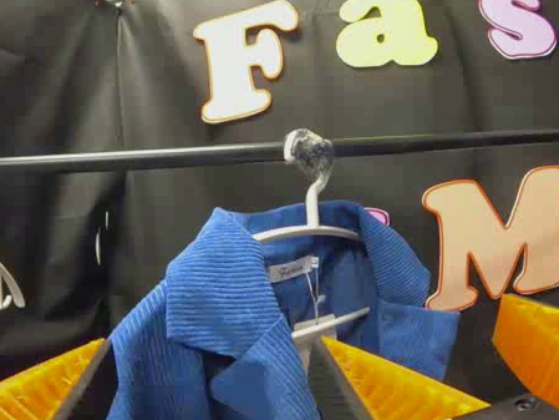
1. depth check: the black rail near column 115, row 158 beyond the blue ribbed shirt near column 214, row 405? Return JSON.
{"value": true}
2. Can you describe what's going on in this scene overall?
A blue ribbed jacket or shirt hangs on a white hanger from a dark horizontal rail. Behind it is a black backdrop decorated with big colorful cut-out letters, including an F, an a, an s and an M. Orange ridged gripper fingers reach in from the bottom of the view.
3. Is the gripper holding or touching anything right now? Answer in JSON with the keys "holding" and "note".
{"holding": null, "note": "The gripper fingers are open and don't appear to be grasping anything; whether they touch the clothing in front of them isn't clear."}
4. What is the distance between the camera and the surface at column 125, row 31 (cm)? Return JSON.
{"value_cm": 107.7}
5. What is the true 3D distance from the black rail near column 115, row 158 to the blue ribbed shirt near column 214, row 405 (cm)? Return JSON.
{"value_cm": 21.9}
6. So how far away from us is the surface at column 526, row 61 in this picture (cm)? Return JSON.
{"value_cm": 69.1}
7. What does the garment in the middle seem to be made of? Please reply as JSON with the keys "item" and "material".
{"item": "garment", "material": "ribbed fabric that looks like corduroy"}
